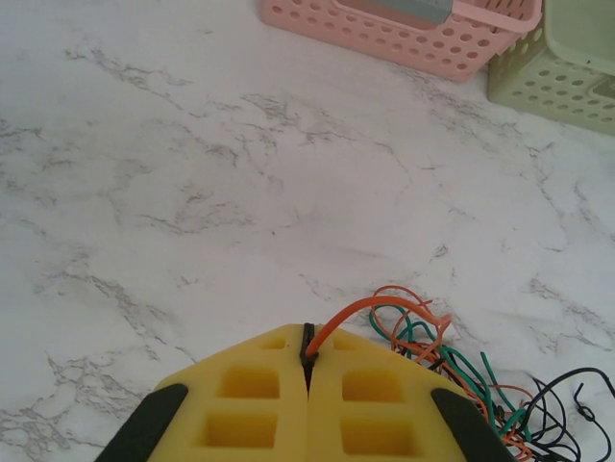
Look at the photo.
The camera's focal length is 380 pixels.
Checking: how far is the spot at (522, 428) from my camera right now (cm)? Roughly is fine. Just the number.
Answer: 26
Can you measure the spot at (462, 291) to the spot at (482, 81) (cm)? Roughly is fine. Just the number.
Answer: 20
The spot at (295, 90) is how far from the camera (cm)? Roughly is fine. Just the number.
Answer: 31
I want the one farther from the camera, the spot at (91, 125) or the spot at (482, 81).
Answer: spot at (482, 81)
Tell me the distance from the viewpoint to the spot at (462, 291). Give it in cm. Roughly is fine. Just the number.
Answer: 30
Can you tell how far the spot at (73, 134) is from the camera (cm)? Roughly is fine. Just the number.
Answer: 28
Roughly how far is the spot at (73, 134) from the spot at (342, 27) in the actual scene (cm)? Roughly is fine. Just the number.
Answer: 22
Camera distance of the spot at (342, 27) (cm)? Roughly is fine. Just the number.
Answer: 30
